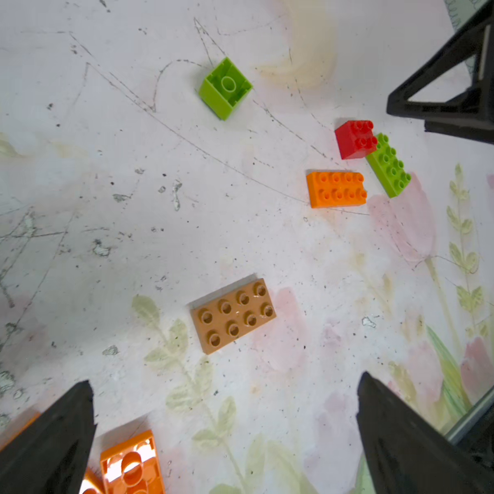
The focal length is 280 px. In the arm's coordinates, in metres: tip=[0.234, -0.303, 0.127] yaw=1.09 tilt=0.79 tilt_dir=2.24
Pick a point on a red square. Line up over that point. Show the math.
Red square: at (357, 143)
Spot straight below the gripper: (166, 352)
Offset right in the image ≈ 0.176 m
Offset up in the image ≈ 0.181 m
Image right, in the arm's axes = (cos(yaw), sin(yaw)) = (cos(1.09), sin(1.09)) = (0.462, 0.887)
Image up, in the arm's axes = (-sin(yaw), cos(yaw)) = (-0.887, 0.462)
Move = offset right * image right + offset up * image up = 0.176 * (0.462, 0.887) + 0.181 * (-0.887, 0.462) = (-0.079, 0.240) m
New position = tip + move = (0.234, -0.303) + (-0.079, 0.240) = (0.155, -0.063) m
Distance to move = sqrt((-0.079)^2 + 0.240^2) = 0.253 m
Lined up before moving (within 0.02 m)? 0.253 >= 0.02, so no
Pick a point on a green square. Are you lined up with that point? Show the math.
Green square: at (226, 86)
Spot straight below the gripper: (166, 352)
Offset right in the image ≈ 0.036 m
Offset up in the image ≈ 0.201 m
Image right, in the arm's axes = (cos(yaw), sin(yaw)) = (cos(1.09), sin(1.09)) = (0.462, 0.887)
Image up, in the arm's axes = (-sin(yaw), cos(yaw)) = (-0.887, 0.462)
Move = offset right * image right + offset up * image up = 0.036 * (0.462, 0.887) + 0.201 * (-0.887, 0.462) = (-0.162, 0.125) m
New position = tip + move = (0.234, -0.303) + (-0.162, 0.125) = (0.072, -0.178) m
Distance to move = sqrt((-0.162)^2 + 0.125^2) = 0.205 m
Lined up (within 0.02 m)? 0.205 >= 0.02, so no
